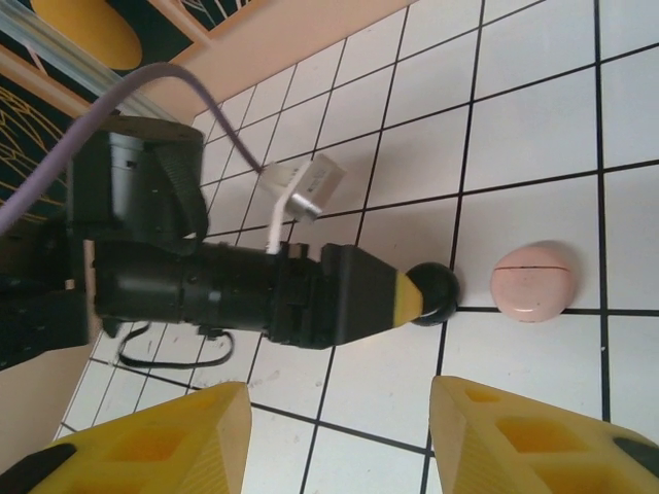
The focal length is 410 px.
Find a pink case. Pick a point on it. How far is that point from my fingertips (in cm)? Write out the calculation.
Where the fingertips would meet: at (338, 401), depth ≈ 9.3 cm
Pink case: at (531, 280), depth ≈ 25.4 cm
Forward = object depth - fingertip depth = 25.4 - 9.3 = 16.1 cm
Right of the fingertips ≈ 12.5 cm
Down from the fingertips ≈ -1.6 cm
Straight-line distance = sqrt(forward^2 + right^2 + down^2) = sqrt(16.1^2 + 12.5^2 + (-1.6)^2) = 20.4 cm
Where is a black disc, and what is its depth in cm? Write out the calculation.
Pixel: (437, 293)
Edges: (431, 263), (438, 322)
Size in pixels = sqrt((438 - 431)^2 + (322 - 263)^2) = 59 px
True size ≈ 4.4 cm
Depth = focal length * true size / size in pixels = 410 * 4.4 / 59 = 30.6 cm
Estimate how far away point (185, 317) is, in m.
0.239
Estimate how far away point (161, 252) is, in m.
0.233
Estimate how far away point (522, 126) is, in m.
0.331
